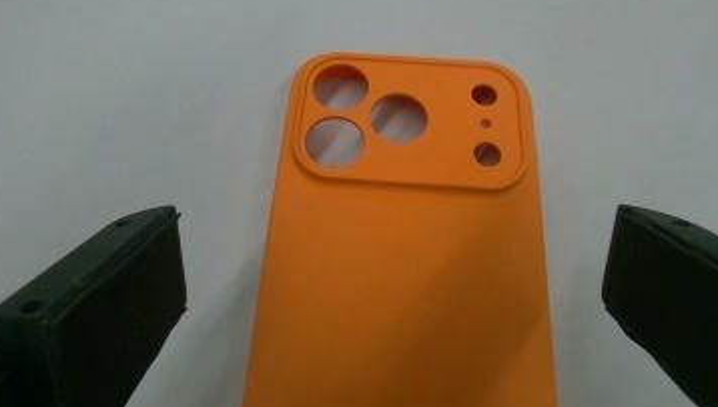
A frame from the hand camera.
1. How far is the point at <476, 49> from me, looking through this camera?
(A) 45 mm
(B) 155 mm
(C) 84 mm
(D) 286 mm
(B) 155 mm
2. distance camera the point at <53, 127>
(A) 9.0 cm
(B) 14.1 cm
(B) 14.1 cm
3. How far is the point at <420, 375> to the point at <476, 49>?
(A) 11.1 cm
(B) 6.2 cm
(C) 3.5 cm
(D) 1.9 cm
(A) 11.1 cm
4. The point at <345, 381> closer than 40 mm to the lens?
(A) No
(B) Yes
(A) No
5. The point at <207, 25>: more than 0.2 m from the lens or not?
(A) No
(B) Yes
(A) No
